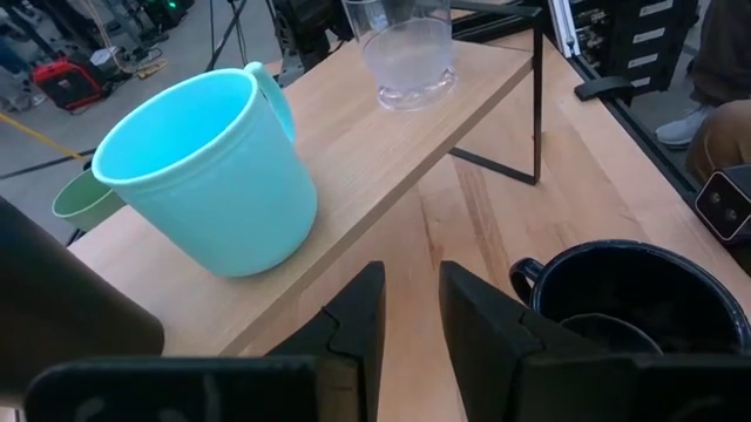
To place the cyan mug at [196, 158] at the black cup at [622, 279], the robot would have to move it horizontally to the right in the image.
Looking at the image, the thin dark bracket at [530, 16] is positioned relative to the cyan mug in this vertical direction: up.
In distance from the camera, the thin dark bracket compared with the cyan mug is farther.
Relative to the thin dark bracket, the gripper is on the left.
Toward the thin dark bracket, the black cup must move in the image in this vertical direction: up.
